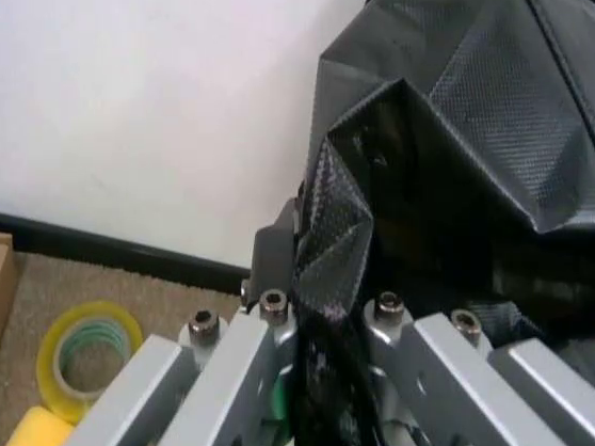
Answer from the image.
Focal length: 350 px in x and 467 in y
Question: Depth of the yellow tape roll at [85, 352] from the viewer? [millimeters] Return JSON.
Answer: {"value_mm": 456}

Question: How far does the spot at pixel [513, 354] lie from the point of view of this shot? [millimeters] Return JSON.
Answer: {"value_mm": 79}

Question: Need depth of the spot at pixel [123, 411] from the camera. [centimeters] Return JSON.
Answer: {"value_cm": 6.5}

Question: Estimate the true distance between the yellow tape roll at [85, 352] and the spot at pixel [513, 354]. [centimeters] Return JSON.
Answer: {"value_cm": 51.8}

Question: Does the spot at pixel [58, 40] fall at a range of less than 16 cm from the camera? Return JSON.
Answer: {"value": false}

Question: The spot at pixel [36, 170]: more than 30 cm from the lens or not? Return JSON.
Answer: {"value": true}

